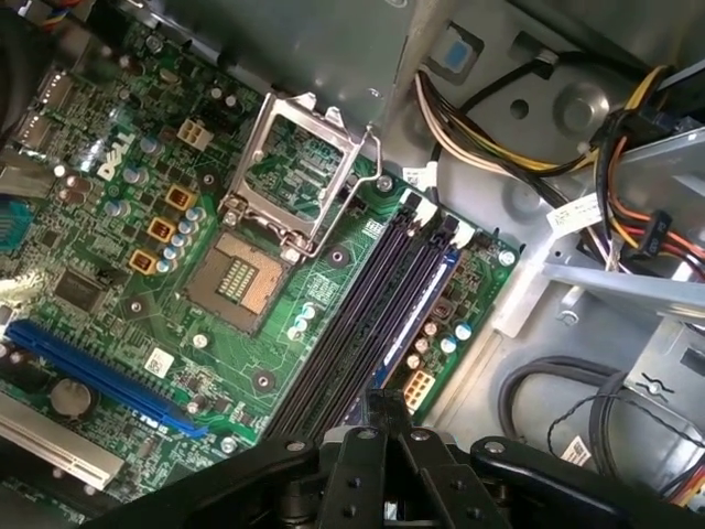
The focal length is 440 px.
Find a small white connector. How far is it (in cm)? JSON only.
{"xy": [192, 132], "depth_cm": 20.4}
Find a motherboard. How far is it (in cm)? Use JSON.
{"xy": [177, 338], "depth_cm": 22.4}
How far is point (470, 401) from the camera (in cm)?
24.3
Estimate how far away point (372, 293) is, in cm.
21.7
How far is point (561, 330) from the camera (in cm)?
24.0
